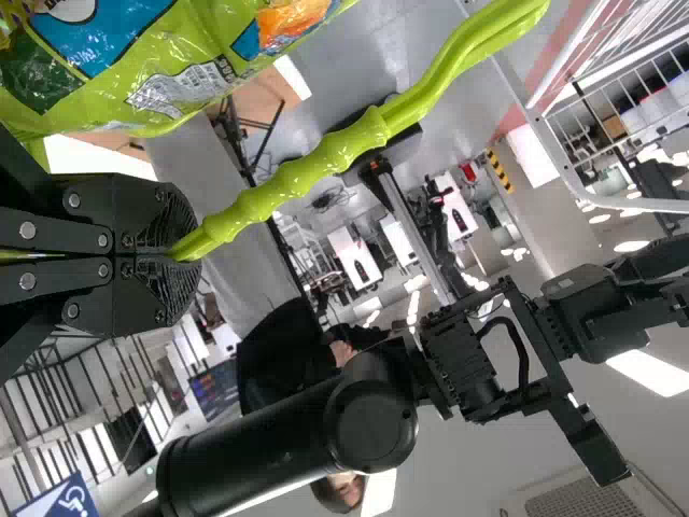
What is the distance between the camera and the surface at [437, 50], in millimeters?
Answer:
2370 millimeters
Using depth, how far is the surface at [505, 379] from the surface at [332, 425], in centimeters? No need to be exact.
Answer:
464 centimeters
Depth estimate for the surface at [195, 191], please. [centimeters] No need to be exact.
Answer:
153 centimeters
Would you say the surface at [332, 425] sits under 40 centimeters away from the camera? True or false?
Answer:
true
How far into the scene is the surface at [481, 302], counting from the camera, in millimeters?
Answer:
342 millimeters
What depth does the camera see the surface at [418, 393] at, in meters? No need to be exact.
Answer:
0.36 meters
